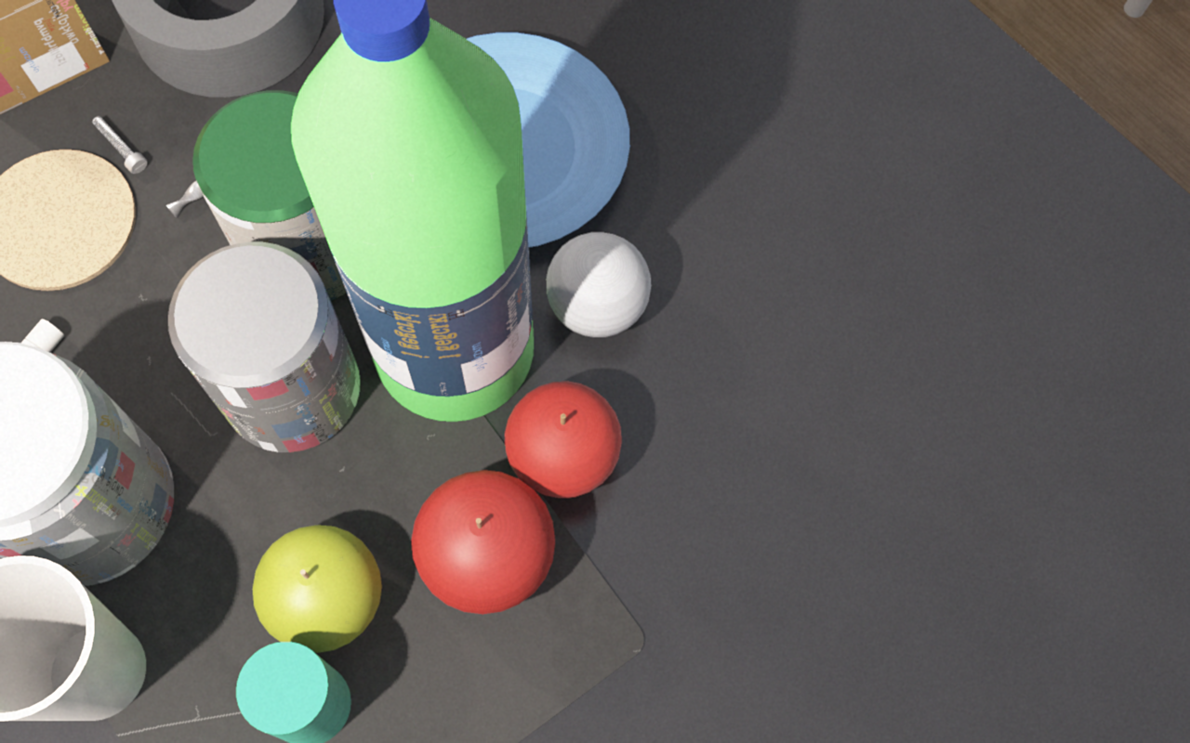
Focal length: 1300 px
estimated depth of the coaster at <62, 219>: 28.9 in
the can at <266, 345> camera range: 23.5 in
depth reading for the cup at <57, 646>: 25.4 in
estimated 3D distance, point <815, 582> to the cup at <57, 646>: 15.2 in
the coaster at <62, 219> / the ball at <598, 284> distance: 12.3 in
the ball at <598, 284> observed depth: 26.5 in
